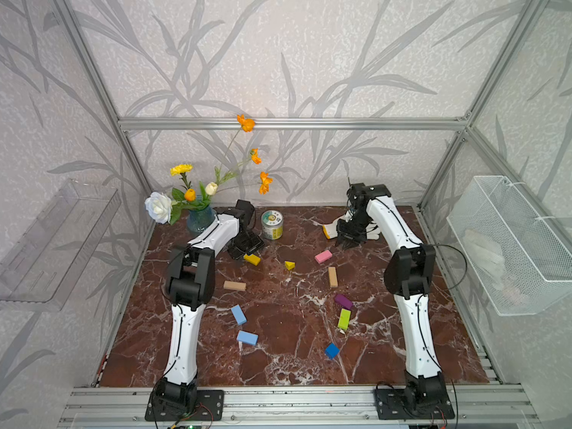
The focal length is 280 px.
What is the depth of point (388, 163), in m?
1.122
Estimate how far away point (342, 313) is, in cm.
90.9
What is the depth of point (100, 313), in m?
0.901
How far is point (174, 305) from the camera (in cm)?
62.0
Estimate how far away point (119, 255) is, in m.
1.012
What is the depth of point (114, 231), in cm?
98.6
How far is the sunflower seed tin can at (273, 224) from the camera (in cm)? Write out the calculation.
Physical size ≈ 12.3 cm
Edge pixels: (273, 209), (273, 240)
Size in pixels = 240 − 209 = 31 px
Depth = focal length × physical size ÷ size in pixels = 280 × 12.3 ÷ 31 = 111.1 cm
